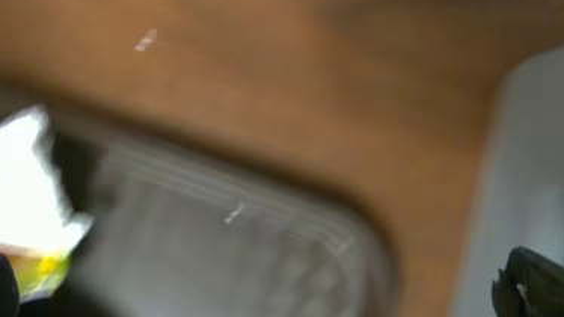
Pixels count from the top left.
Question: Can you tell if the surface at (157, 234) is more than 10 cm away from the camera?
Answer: yes

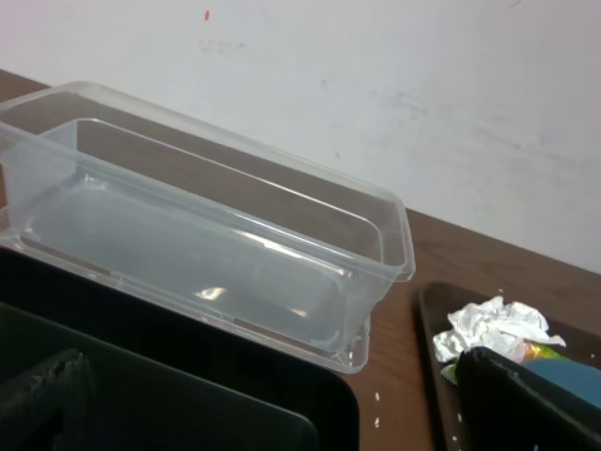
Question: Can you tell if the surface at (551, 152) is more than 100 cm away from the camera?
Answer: no

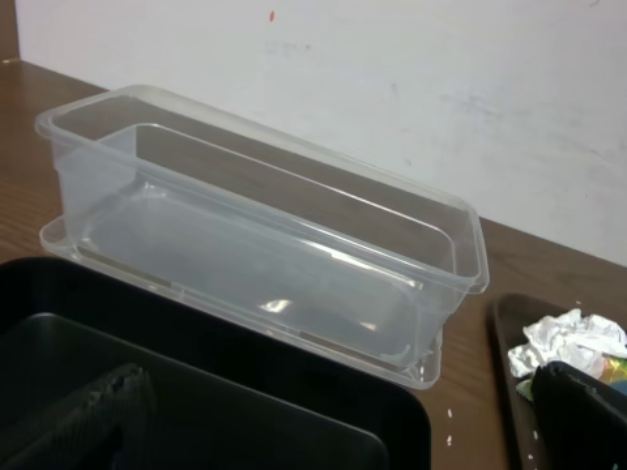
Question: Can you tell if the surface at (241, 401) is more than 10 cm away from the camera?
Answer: yes

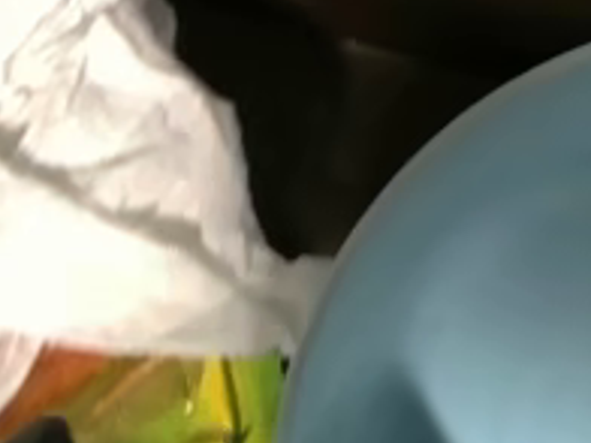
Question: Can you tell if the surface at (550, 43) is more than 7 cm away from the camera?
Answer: yes

